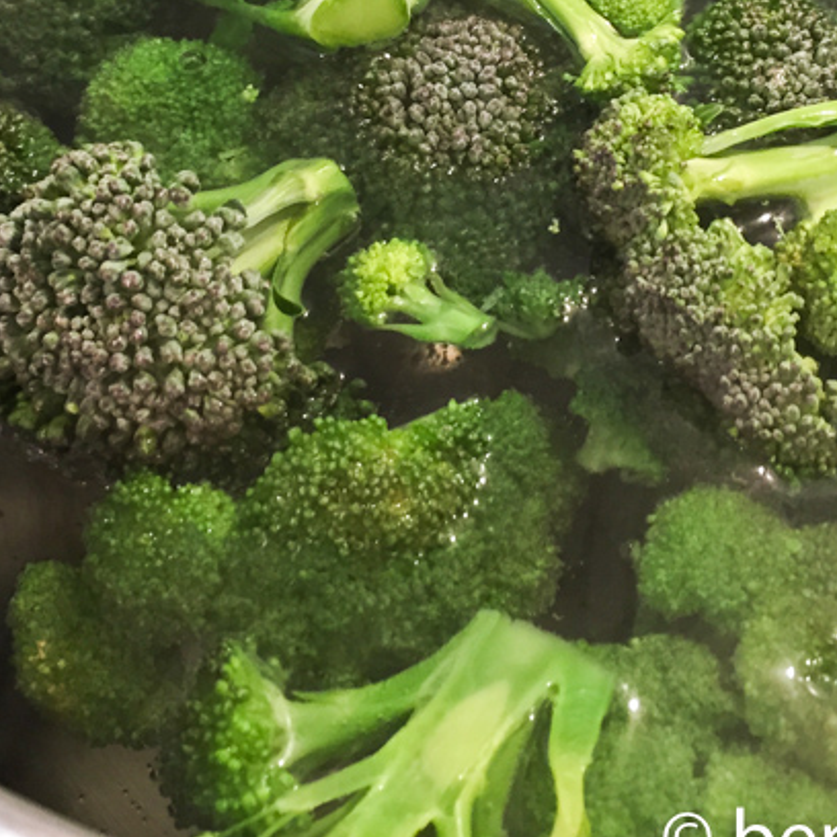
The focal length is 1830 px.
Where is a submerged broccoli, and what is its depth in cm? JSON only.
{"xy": [296, 565], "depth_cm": 21.1}
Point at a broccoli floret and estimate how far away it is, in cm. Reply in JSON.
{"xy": [819, 175], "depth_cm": 23.4}
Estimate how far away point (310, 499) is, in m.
0.210
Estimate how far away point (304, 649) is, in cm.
20.8
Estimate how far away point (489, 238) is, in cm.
23.2
